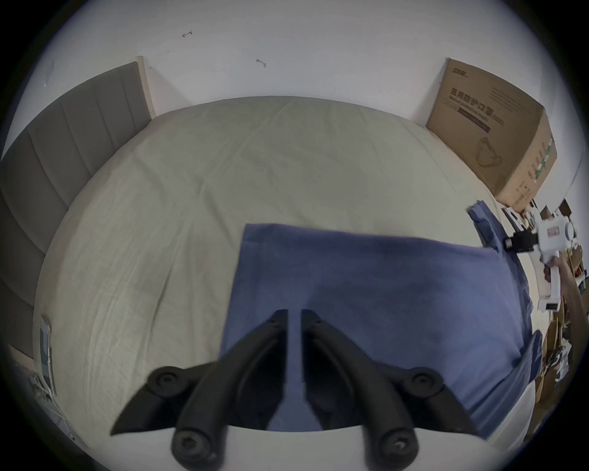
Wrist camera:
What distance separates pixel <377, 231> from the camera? approx. 20.0 centimetres
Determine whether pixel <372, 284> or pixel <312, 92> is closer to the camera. pixel <372, 284>
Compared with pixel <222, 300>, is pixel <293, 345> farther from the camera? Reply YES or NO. NO
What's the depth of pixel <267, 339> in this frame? approx. 7.4 centimetres
